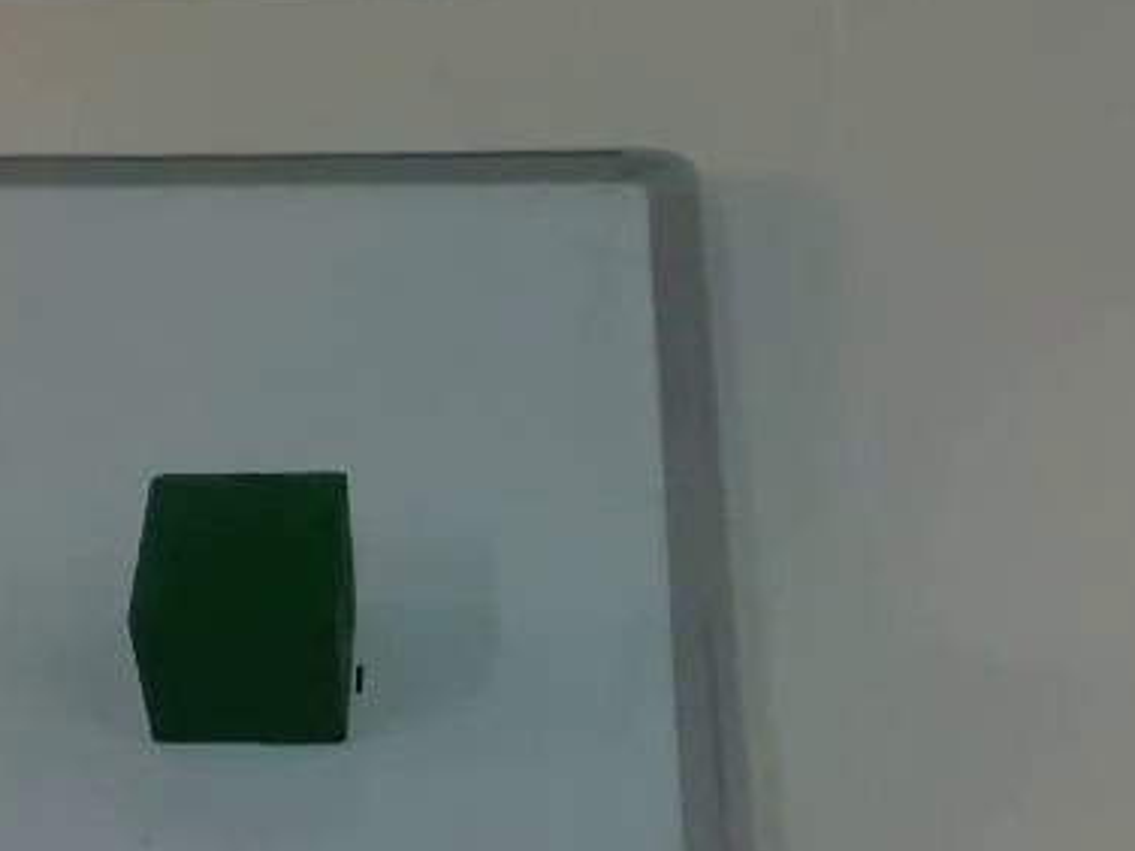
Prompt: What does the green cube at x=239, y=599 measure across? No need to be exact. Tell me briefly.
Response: Something like 5 cm.

